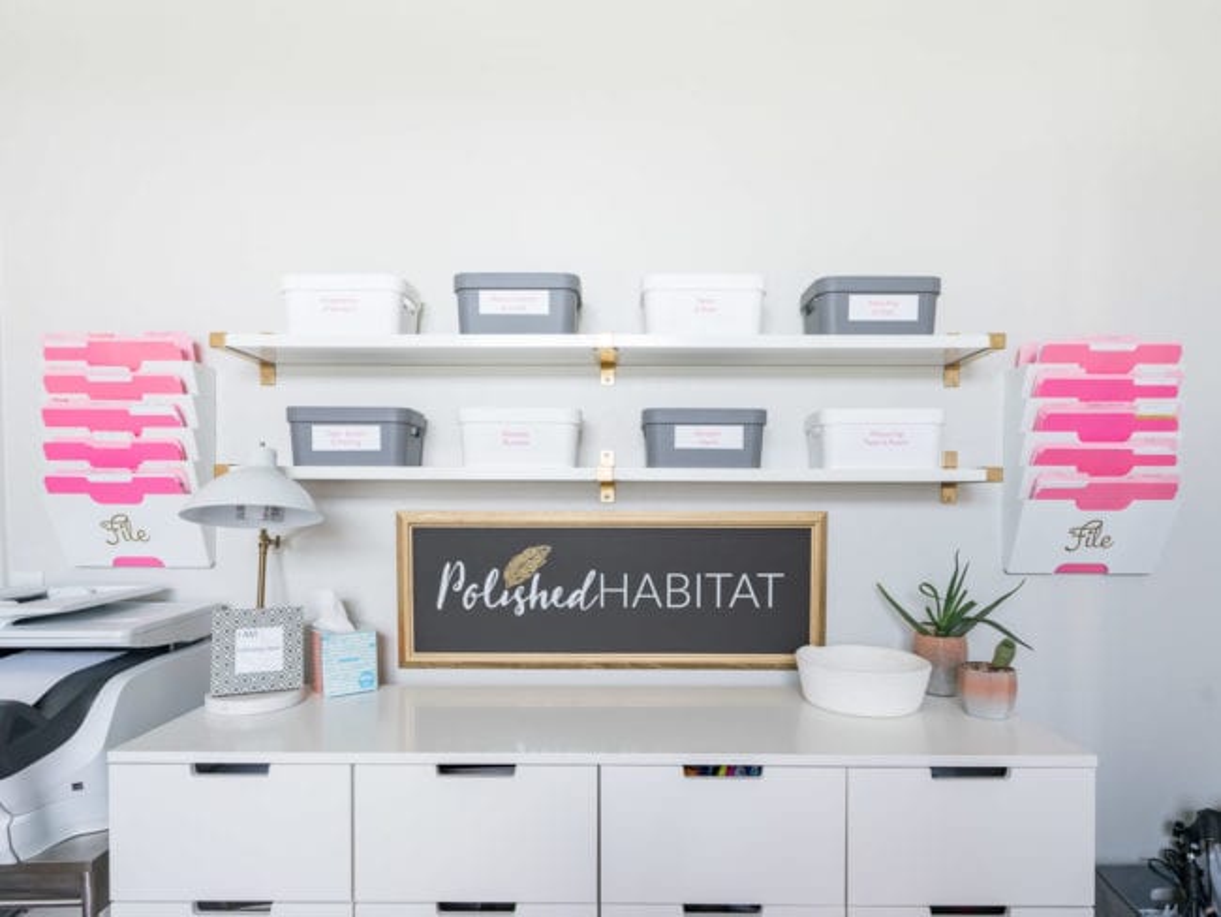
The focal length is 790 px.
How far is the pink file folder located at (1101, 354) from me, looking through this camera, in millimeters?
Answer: ~1514 millimeters
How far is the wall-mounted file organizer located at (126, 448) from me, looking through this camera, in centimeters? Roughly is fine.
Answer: ~154 centimeters
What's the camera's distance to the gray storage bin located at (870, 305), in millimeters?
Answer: ~1389 millimeters
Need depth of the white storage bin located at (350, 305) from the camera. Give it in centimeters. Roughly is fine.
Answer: ~140 centimeters
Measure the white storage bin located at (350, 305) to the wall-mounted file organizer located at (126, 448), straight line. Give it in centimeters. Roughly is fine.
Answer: ~56 centimeters
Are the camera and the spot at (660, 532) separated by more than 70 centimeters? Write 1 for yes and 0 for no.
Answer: 1
